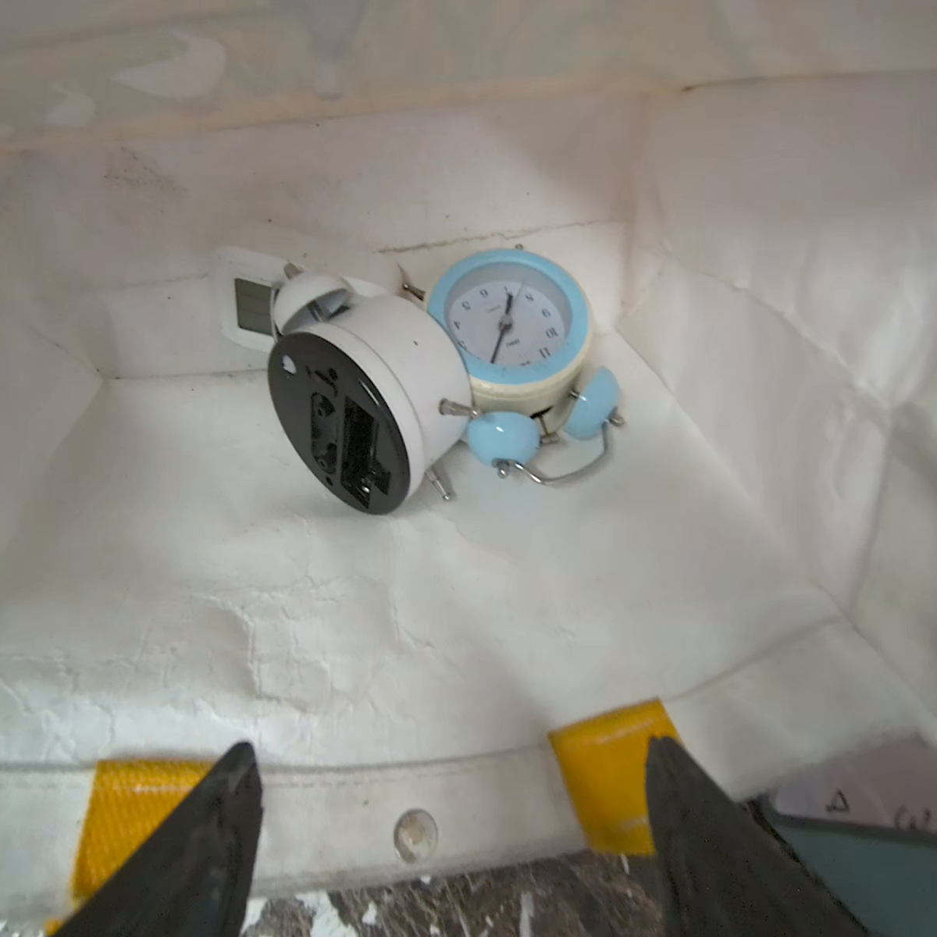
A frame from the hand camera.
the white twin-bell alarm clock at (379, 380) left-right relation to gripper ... Left.
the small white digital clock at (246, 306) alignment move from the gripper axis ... 9.4 centimeters to the left, 4.3 centimeters up.
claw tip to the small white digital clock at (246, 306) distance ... 20.8 centimeters.
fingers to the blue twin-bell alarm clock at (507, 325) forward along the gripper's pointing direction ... 18.8 centimeters.
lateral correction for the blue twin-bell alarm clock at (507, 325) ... Right.
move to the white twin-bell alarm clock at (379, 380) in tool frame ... 2.8 centimeters to the left, 2.8 centimeters up, 12.5 centimeters forward.
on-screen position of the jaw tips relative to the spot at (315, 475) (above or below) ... Below.
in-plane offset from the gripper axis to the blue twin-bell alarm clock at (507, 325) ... 2.5 centimeters to the right, 3.4 centimeters up.
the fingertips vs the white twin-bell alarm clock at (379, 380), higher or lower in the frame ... Lower.
